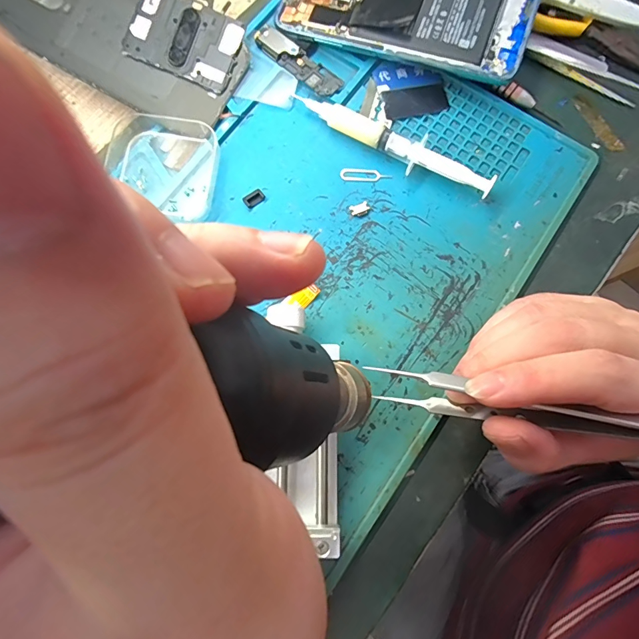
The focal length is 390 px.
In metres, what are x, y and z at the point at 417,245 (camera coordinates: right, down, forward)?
(0.060, -0.045, 0.240)

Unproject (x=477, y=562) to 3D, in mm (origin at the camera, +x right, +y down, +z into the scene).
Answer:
(155, 239, 383)

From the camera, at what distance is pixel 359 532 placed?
204mm

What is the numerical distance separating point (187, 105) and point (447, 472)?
275 millimetres

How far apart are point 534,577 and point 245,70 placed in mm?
447

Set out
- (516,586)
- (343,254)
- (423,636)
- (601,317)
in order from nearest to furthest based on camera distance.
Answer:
(601,317)
(343,254)
(516,586)
(423,636)

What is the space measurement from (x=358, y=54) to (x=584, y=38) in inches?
6.25

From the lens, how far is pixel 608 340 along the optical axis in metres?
0.155

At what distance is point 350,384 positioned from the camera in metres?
0.142

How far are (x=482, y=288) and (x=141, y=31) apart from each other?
26.7cm

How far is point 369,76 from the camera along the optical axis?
0.866ft

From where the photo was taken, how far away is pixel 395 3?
0.254 metres

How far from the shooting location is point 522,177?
9.83 inches

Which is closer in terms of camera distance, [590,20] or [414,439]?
[414,439]

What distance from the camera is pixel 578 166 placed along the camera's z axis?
25.1 cm

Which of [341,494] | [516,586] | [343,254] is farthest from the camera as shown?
[516,586]

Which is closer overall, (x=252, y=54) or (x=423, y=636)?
(x=252, y=54)

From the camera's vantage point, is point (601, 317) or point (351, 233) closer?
point (601, 317)

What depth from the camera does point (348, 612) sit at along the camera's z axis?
195 millimetres

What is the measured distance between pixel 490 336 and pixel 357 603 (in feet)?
0.491

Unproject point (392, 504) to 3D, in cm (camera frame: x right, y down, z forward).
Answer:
(3.9, 9.9, 20.8)

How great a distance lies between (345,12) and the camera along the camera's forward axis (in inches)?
10.22

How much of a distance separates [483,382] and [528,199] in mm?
152
